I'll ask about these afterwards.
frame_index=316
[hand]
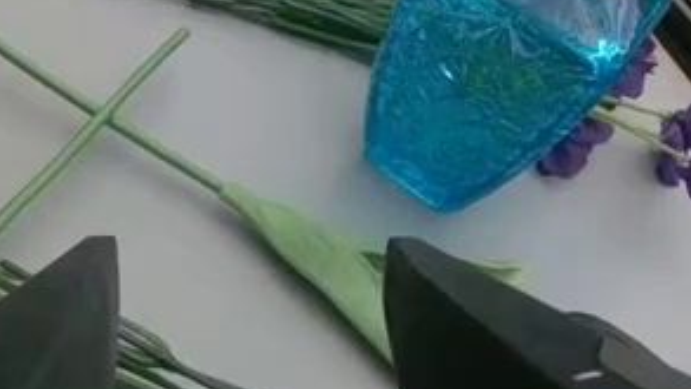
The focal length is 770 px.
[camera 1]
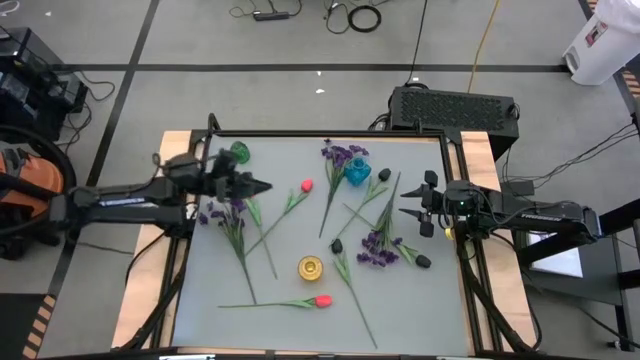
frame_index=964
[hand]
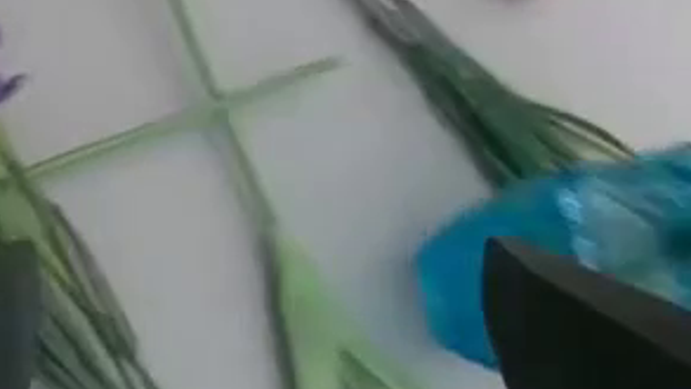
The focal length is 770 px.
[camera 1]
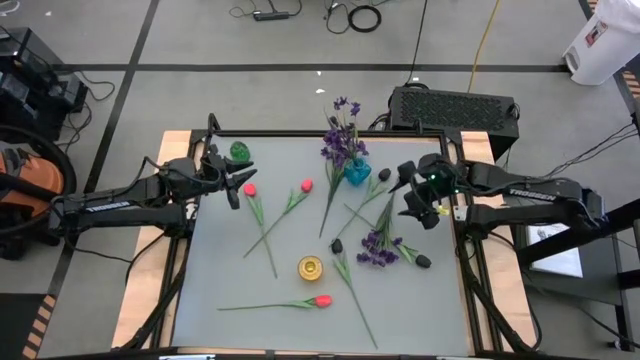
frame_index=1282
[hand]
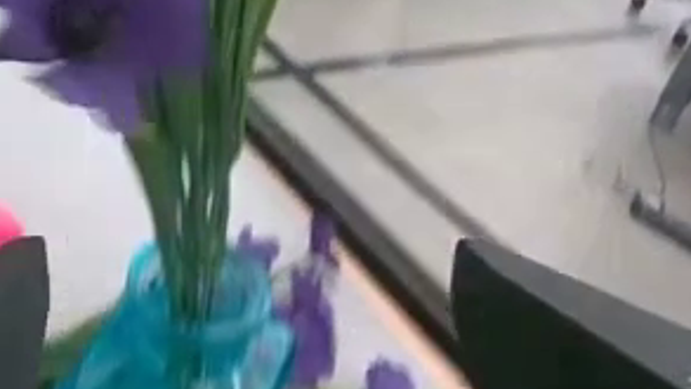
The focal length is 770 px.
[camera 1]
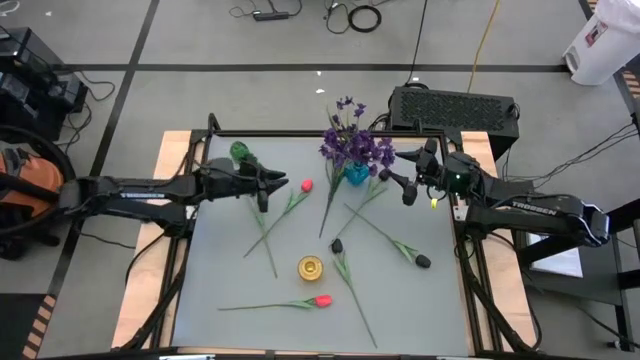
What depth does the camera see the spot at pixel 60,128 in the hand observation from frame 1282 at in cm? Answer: 48.6 centimetres
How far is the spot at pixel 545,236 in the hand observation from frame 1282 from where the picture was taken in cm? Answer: 212.6 centimetres
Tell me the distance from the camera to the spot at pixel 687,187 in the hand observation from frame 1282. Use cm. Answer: 252.6 centimetres
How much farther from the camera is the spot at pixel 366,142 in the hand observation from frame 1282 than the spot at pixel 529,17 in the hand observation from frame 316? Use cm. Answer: 206.9 centimetres
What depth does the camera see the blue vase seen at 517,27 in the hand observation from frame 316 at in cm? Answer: 22.6 centimetres
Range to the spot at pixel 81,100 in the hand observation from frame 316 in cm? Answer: 25.4 centimetres
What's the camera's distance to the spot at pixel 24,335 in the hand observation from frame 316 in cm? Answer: 6.9 centimetres
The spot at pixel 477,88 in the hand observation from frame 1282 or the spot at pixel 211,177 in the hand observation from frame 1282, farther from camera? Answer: the spot at pixel 477,88 in the hand observation from frame 1282
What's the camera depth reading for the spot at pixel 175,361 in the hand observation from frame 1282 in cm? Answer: 22.7 centimetres
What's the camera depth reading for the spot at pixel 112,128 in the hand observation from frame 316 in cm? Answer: 25.4 centimetres
